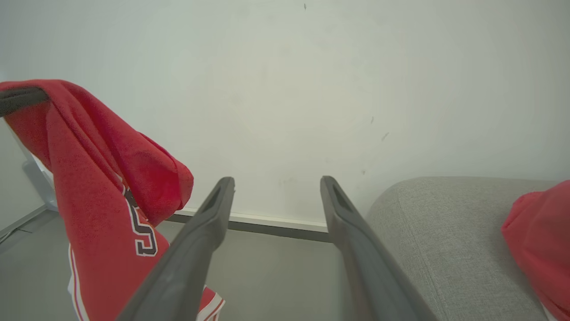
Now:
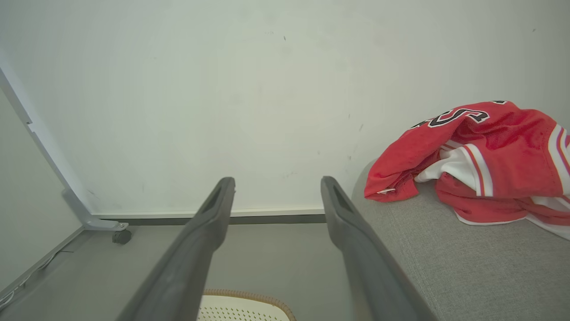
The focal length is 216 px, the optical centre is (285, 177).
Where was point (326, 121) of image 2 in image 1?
[343, 123]
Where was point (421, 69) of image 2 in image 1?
[478, 73]
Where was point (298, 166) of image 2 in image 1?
[300, 172]
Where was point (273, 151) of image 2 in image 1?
[272, 150]
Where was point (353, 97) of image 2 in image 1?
[382, 97]
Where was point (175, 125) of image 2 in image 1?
[156, 102]
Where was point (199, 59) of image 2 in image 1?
[193, 20]
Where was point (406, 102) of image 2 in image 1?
[450, 112]
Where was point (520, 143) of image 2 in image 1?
out of view
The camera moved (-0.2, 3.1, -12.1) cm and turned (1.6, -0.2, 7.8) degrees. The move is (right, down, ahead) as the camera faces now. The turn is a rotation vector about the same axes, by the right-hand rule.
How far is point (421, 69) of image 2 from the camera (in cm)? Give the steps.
In image 1: (478, 73)
Lens distortion: too large to triangulate
Depth ≈ 49.5 cm
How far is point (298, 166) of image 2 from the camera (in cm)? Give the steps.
In image 1: (300, 172)
Lens distortion: small
With the camera's turn undone = (300, 172) rotated by (-1.6, 0.2, -7.8) degrees = (300, 176)
Disparity in y = 176 - 166 = 10 px
Pixels from centre = 176 - 177 = -1 px
Depth = (focal length * move down - pixels from centre * move ahead) / disparity = (216 * 3.1 - (-1) * (-12.1)) / 10 = (669.6 - 12.1) / 10 = 657.5 / 10 = 65.8 cm
